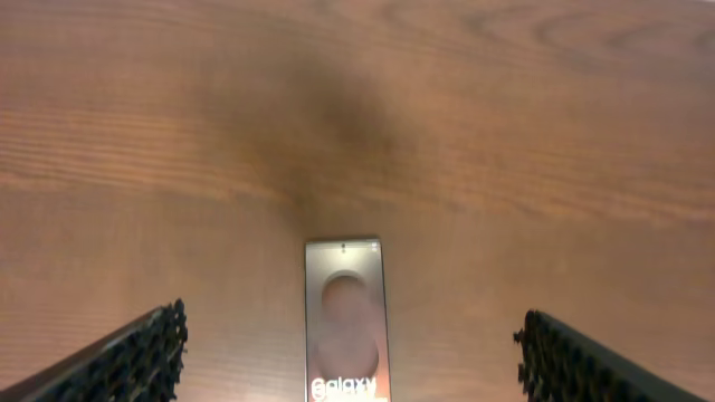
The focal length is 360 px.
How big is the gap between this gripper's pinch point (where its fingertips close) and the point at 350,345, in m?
0.263

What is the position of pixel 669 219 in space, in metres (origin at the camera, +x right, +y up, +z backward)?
(0.363, -0.021, -0.420)

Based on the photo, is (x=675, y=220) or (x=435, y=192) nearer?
(x=435, y=192)

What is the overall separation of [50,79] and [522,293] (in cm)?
53.4

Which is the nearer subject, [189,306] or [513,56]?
[189,306]

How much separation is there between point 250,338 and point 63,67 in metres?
0.340

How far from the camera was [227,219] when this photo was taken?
356 millimetres

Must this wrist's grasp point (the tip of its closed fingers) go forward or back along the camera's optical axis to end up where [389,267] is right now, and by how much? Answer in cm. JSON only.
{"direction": "forward", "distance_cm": 27.1}

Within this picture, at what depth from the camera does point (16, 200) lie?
33.5cm

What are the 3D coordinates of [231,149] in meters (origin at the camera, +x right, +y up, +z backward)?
(-0.133, 0.054, -0.374)

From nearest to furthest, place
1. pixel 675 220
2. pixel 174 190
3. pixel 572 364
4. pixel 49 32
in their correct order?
pixel 572 364 → pixel 174 190 → pixel 49 32 → pixel 675 220

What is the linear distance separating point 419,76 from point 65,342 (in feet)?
1.436

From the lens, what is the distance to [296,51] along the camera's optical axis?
0.412 m

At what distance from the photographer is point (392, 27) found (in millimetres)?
437

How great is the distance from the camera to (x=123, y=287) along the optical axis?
32.9 centimetres

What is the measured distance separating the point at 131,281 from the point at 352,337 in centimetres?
21.1

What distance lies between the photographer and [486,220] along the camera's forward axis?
1.283 feet

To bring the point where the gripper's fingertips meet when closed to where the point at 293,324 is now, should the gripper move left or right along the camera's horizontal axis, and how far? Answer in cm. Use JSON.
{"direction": "left", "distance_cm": 6.2}

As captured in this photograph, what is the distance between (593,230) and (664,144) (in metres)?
0.161

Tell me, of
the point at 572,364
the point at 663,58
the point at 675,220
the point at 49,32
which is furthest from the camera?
the point at 663,58

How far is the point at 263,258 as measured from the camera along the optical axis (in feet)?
1.153

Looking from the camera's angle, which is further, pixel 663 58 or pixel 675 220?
pixel 663 58

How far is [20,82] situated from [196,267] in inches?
10.38

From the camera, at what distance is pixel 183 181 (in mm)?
360

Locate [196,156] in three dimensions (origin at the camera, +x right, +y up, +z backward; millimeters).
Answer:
(-167, 45, -367)

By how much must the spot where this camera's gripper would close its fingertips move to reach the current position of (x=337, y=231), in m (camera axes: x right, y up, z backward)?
(-0.022, 0.003, -0.272)

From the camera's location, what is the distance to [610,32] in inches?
18.95
